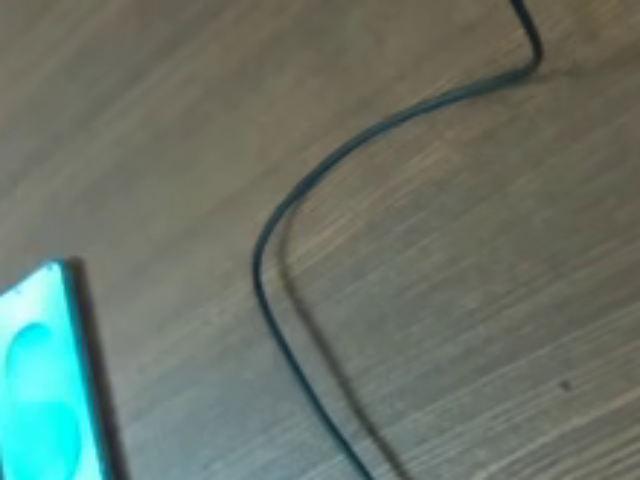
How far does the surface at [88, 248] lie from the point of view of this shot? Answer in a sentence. The depth is 0.502 m.
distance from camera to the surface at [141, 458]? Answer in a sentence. The surface at [141, 458] sits about 0.446 m away.
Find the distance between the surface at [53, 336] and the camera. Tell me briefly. 0.488 m from the camera.
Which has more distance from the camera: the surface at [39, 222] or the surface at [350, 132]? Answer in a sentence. I'd go with the surface at [39, 222].
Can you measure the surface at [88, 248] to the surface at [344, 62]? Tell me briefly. approx 0.170 m
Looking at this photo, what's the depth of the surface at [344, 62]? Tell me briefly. Maybe 0.440 m.
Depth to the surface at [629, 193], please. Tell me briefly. 0.348 m.
